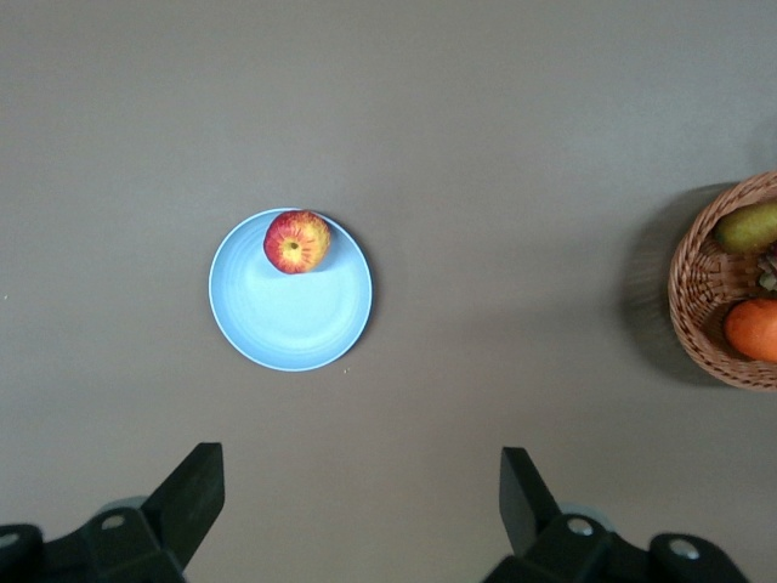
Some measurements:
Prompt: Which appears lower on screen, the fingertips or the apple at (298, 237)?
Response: the fingertips

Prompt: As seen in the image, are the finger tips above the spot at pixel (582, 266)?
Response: no

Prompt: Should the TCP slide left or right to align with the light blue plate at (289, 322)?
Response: left

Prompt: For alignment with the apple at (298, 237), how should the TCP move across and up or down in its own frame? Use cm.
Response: left by 9.2, up by 9.6

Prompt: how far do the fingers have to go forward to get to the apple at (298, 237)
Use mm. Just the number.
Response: 353

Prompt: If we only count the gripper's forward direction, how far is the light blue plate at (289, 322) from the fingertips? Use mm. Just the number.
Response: 427

